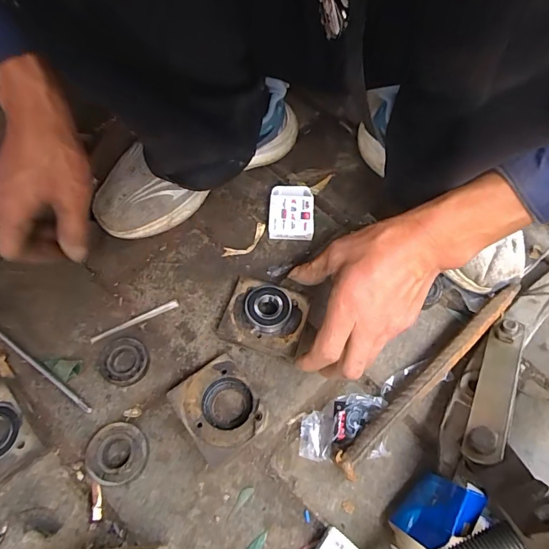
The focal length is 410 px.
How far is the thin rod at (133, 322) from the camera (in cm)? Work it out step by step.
Edges: (90, 341), (178, 302)
True size ~ 10.1 cm
Size in the image = sqrt((178 - 90)**2 + (341 - 302)**2) = 96 px
Depth = focal length * true size / size in the image = 410 * 10.1 / 96 = 43.1 cm
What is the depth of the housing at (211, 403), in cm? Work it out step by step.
Edges: (188, 376), (241, 451)
True size ~ 8.4 cm
Size in the image = sqrt((241 - 188)**2 + (451 - 376)**2) = 92 px
Depth = focal length * true size / size in the image = 410 * 8.4 / 92 = 37.4 cm
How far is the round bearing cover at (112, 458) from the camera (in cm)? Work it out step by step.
Edges: (84, 455), (149, 454)
True size ~ 5.8 cm
Size in the image = sqrt((149 - 84)**2 + (455 - 454)**2) = 65 px
Depth = focal length * true size / size in the image = 410 * 5.8 / 65 = 36.6 cm
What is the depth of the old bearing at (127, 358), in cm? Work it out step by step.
Edges: (99, 361), (149, 361)
True size ~ 5.0 cm
Size in the image = 149 - 99 = 50 px
Depth = focal length * true size / size in the image = 410 * 5.0 / 50 = 41.0 cm
